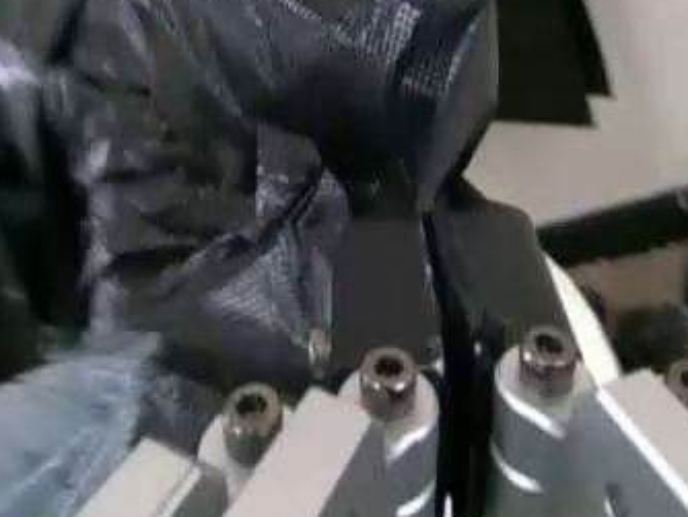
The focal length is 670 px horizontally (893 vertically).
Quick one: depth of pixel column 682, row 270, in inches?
23.0
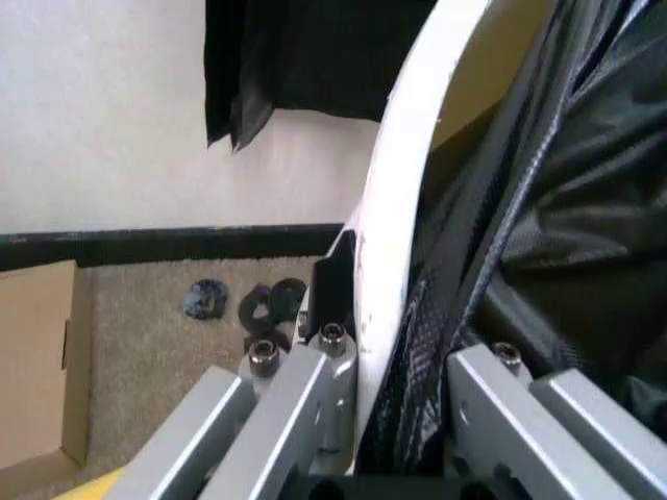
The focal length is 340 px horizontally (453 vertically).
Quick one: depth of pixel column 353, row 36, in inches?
13.2
